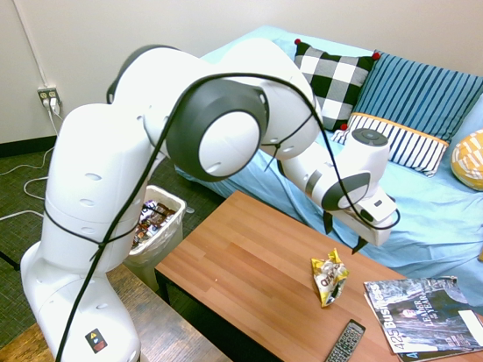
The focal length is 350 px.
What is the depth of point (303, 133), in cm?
47.7
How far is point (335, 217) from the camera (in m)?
0.889
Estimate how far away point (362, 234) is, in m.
0.790
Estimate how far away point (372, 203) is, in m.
0.723
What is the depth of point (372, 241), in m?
0.770
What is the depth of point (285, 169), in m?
0.719
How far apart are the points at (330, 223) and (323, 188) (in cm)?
28.1
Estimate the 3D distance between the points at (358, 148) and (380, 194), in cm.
15.3
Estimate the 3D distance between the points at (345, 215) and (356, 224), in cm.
3.2
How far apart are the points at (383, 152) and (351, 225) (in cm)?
21.7
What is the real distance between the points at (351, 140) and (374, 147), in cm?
4.2
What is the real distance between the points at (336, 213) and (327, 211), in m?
0.041
